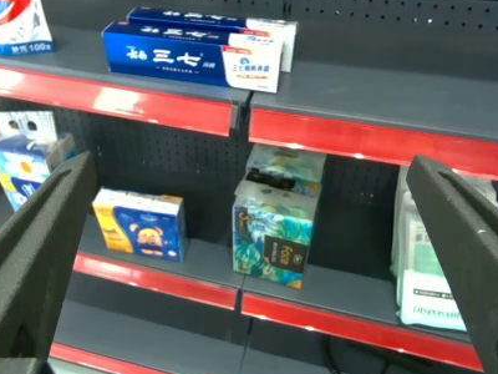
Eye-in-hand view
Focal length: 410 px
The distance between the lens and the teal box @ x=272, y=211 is 65.1 centimeters.
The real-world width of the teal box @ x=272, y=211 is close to 12.9 centimeters.
